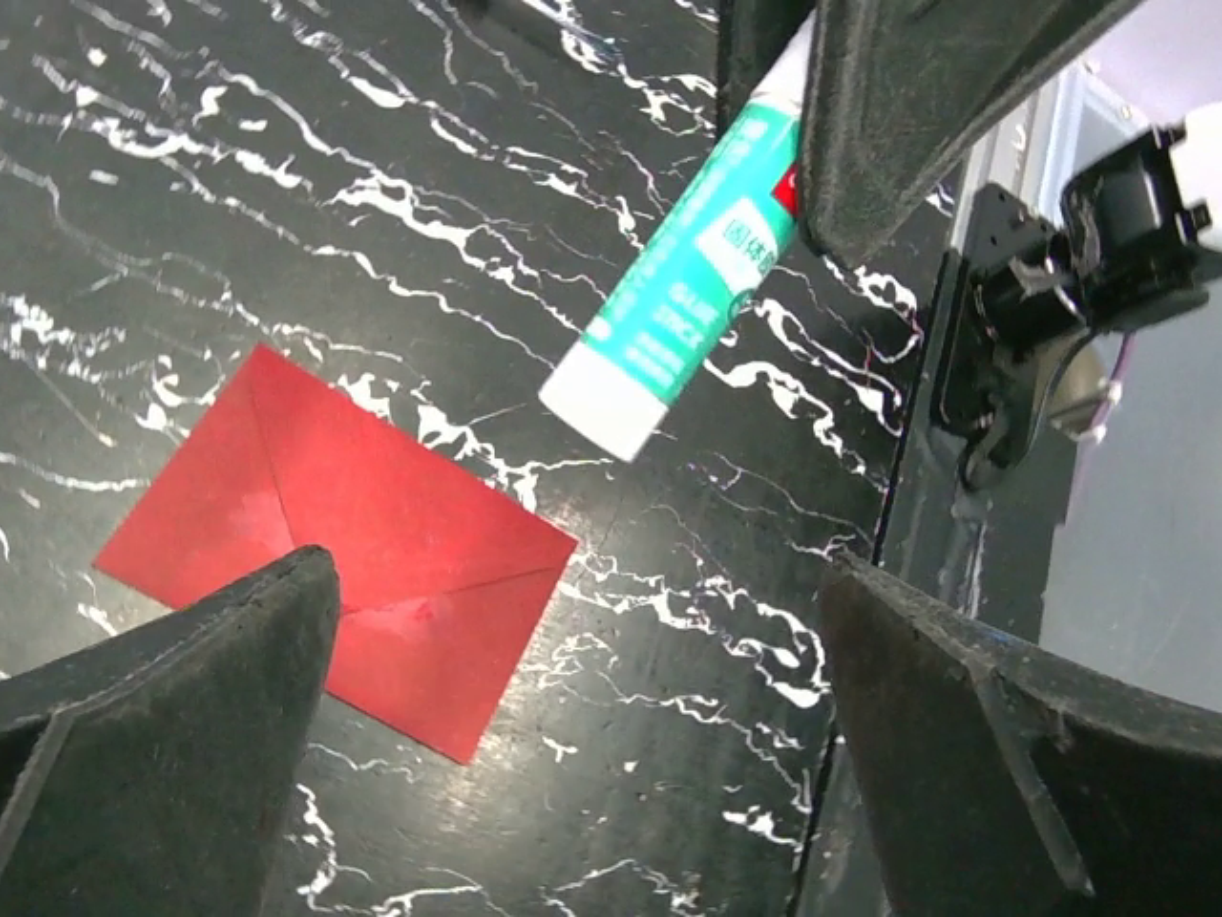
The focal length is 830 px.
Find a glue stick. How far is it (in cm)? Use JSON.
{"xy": [690, 281], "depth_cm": 12.9}
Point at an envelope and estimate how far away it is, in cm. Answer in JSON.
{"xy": [291, 472], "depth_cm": 34.1}
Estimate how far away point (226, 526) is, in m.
0.33
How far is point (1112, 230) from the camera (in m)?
0.43
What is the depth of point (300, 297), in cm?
36.5
